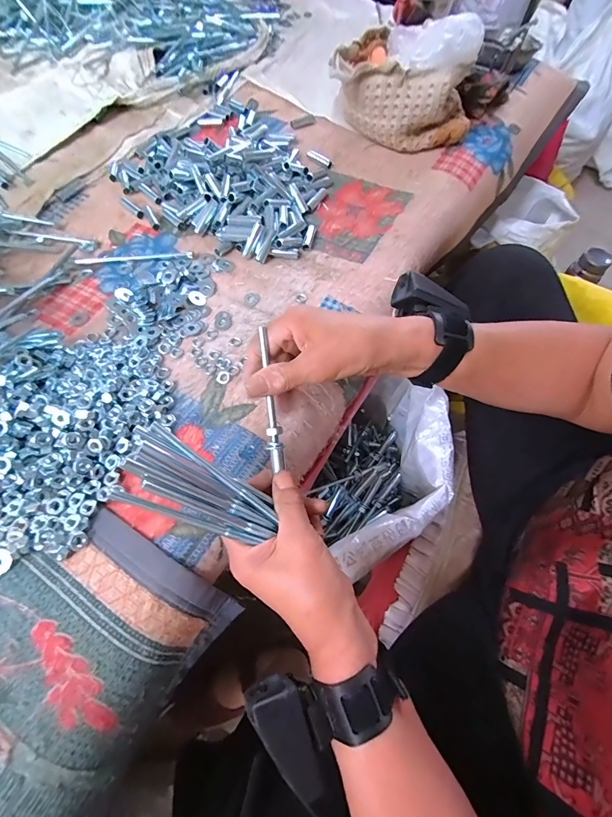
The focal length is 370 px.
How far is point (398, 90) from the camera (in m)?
0.511
